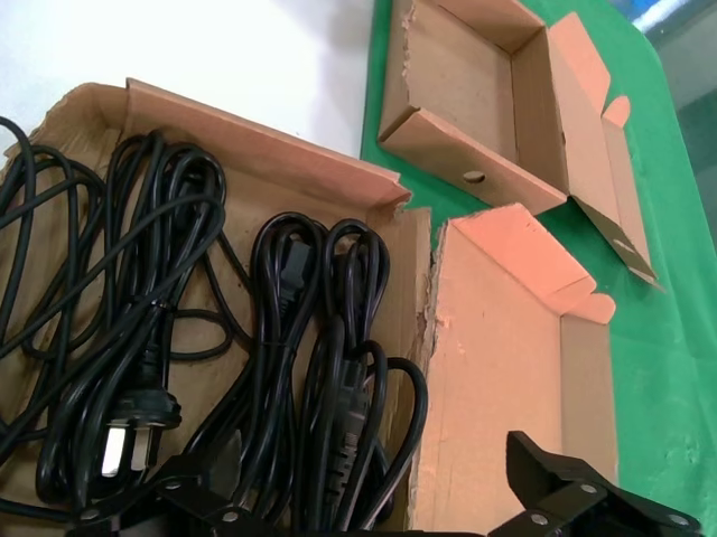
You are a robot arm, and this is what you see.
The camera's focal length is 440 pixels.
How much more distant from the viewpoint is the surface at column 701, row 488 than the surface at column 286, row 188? From the camera, the surface at column 701, row 488 is more distant than the surface at column 286, row 188 by 10.7 centimetres.
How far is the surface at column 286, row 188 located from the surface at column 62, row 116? distance from the surface at column 286, row 188 to the surface at column 62, row 116 is roughly 13.6 centimetres
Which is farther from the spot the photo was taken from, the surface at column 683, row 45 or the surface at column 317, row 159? Of the surface at column 683, row 45 and the surface at column 317, row 159, the one farther from the camera is the surface at column 683, row 45.
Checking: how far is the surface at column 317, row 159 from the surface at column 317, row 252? The distance from the surface at column 317, row 159 to the surface at column 317, row 252 is 6.0 centimetres.
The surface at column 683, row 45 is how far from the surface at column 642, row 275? The surface at column 642, row 275 and the surface at column 683, row 45 are 417.9 centimetres apart.
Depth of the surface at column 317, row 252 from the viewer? Judging by eye, the surface at column 317, row 252 is 28.9 centimetres from the camera.
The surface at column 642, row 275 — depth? The camera sees the surface at column 642, row 275 at a depth of 47.7 centimetres.
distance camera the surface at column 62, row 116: The estimated depth of the surface at column 62, row 116 from the camera is 23.1 centimetres.
